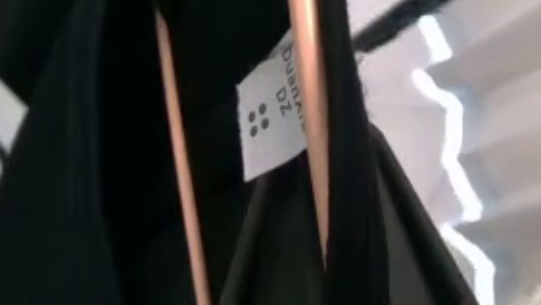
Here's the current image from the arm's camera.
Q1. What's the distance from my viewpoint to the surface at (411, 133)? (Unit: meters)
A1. 1.519 m

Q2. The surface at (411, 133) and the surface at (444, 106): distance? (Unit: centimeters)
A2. 11.5 cm

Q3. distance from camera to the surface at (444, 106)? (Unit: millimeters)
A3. 1548 mm

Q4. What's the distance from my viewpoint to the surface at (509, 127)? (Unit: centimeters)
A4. 137.2 cm

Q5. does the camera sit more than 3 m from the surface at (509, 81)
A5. nope

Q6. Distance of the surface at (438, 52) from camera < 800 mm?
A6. nope

